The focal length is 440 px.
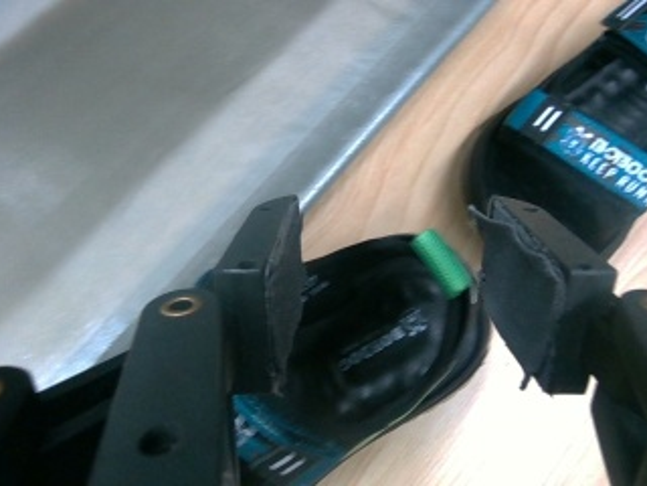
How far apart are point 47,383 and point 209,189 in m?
0.118

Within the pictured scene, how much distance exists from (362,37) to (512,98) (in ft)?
0.309

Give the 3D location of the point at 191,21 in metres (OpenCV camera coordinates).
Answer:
(-0.079, -0.134, 0.273)

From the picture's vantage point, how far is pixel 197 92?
25.6 centimetres

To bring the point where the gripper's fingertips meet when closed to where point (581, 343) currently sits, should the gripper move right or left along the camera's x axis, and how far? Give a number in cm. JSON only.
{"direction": "right", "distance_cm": 3.3}

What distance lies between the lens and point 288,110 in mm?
247

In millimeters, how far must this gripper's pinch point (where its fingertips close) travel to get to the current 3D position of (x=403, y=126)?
148

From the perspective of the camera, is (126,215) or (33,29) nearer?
(126,215)

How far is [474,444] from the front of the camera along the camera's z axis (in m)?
0.187

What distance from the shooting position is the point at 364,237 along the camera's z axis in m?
0.222

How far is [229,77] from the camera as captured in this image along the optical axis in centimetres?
25.7

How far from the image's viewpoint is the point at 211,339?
0.068 m

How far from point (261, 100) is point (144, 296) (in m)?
0.122

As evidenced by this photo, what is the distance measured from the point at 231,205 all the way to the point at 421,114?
115 millimetres

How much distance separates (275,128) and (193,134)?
4.6 cm

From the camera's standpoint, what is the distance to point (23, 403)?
0.203ft

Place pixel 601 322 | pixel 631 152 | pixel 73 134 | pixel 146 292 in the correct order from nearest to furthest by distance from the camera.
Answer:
pixel 601 322 < pixel 631 152 < pixel 146 292 < pixel 73 134

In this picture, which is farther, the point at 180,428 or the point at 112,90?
the point at 112,90

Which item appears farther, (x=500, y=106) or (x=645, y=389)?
(x=500, y=106)

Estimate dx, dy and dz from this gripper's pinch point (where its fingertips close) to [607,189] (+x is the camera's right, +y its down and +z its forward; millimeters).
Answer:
(94, -16, 51)

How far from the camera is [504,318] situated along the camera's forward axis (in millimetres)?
98

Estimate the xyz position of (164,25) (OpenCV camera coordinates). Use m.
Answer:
(-0.095, -0.131, 0.273)

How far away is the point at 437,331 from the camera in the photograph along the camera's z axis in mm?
134

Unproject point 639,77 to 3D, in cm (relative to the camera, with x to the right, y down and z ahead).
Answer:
(12.9, -6.8, 16.7)

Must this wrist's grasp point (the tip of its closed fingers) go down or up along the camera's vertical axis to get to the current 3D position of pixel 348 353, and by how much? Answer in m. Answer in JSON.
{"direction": "down", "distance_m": 0.036}

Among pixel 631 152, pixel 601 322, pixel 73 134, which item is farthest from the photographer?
pixel 73 134
